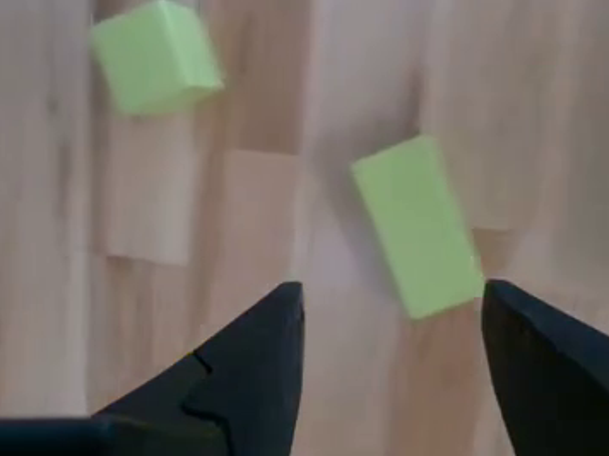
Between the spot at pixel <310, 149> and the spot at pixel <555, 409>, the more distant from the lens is the spot at pixel <310, 149>.
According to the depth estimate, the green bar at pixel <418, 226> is 193 mm from the camera.
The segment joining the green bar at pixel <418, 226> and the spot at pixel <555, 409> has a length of 122 mm.
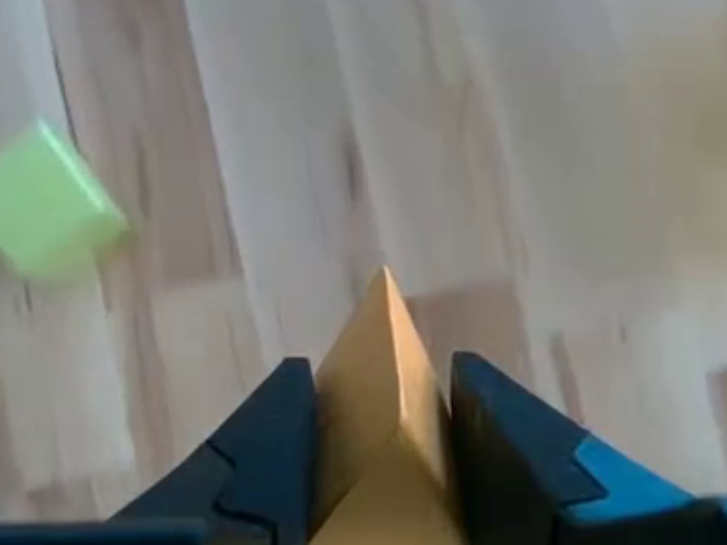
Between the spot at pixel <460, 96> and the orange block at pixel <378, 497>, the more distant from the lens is the spot at pixel <460, 96>.
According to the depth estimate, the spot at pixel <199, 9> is 209 mm from the camera.
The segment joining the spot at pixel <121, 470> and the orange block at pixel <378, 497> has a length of 138 mm.
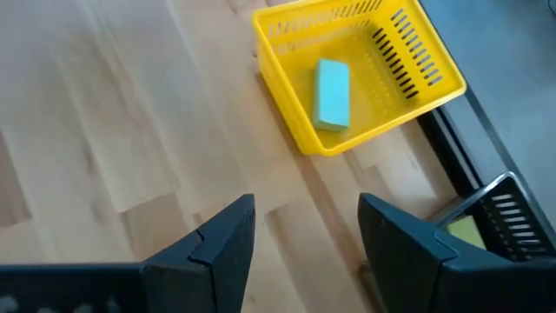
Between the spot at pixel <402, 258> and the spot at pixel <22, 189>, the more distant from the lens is the spot at pixel <22, 189>.
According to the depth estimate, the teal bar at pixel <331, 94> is 243 mm from the camera.
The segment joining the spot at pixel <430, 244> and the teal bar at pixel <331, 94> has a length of 193 mm.
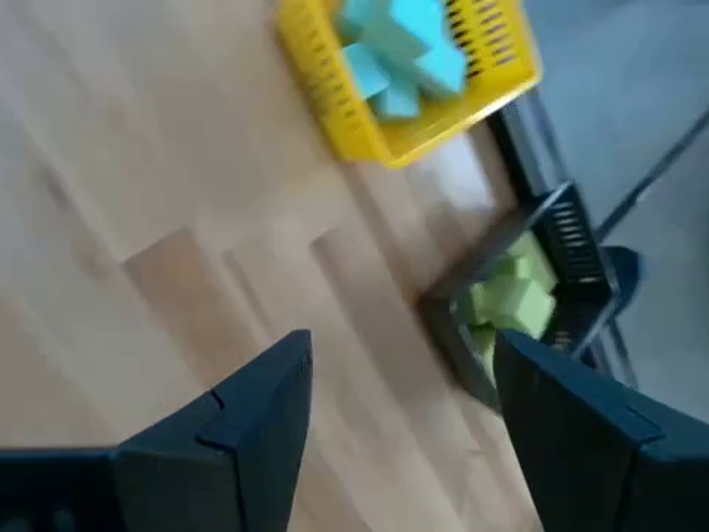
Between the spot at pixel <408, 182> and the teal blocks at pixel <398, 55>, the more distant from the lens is the spot at pixel <408, 182>.
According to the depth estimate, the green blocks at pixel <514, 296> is 305 mm from the camera.
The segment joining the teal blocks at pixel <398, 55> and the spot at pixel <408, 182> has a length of 85 mm.
